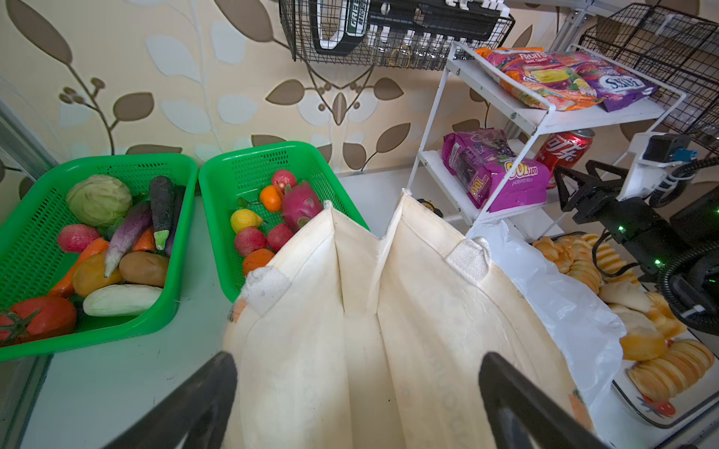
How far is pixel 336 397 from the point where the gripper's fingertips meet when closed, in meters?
0.322

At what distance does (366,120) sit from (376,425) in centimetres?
60.9

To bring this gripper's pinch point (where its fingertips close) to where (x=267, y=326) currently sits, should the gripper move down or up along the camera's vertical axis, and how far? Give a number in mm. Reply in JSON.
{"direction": "down", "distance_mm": 39}

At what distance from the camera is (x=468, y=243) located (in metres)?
0.256

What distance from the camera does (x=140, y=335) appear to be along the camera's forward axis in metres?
0.401

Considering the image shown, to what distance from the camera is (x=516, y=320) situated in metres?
0.234

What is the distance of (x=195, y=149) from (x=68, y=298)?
1.096ft

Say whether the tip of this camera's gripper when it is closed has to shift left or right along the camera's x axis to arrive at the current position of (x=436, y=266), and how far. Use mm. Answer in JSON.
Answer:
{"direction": "right", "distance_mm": 90}

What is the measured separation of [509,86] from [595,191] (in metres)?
0.207

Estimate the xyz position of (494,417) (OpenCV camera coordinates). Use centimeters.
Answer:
(4.6, 6.1, 8.4)

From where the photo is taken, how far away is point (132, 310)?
0.398m

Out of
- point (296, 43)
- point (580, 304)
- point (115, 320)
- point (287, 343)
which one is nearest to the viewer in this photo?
point (287, 343)

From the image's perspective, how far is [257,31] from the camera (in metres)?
0.456

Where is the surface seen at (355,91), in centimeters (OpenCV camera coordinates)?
(-0.9, -29.5, 59.5)

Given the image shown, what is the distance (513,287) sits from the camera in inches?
9.20

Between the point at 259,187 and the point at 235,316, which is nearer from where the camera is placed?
the point at 235,316

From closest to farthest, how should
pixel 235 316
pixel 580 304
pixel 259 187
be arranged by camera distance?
pixel 235 316, pixel 580 304, pixel 259 187

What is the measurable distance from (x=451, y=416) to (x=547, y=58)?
1.618ft

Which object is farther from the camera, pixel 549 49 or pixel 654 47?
pixel 549 49

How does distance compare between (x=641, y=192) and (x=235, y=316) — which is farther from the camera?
(x=641, y=192)

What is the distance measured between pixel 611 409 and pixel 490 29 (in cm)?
63.9

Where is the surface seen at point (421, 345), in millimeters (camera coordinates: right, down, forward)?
(91, 166, 367)

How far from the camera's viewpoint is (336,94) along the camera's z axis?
0.584m

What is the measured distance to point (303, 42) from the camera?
0.363m

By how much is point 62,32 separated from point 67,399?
511mm

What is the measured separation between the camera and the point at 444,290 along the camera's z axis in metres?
0.292

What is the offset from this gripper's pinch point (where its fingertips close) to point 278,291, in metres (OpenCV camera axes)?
(-0.075, 0.008, 0.141)
